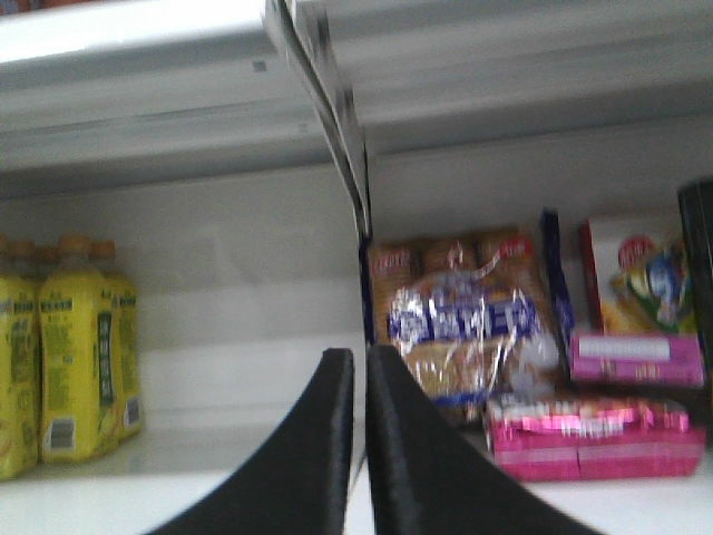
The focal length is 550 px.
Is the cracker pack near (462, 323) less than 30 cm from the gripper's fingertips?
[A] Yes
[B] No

[B]

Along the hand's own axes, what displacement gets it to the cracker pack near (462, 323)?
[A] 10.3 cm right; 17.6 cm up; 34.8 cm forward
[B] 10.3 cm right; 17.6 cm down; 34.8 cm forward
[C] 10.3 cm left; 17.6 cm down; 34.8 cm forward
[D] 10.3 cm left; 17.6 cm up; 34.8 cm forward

[B]

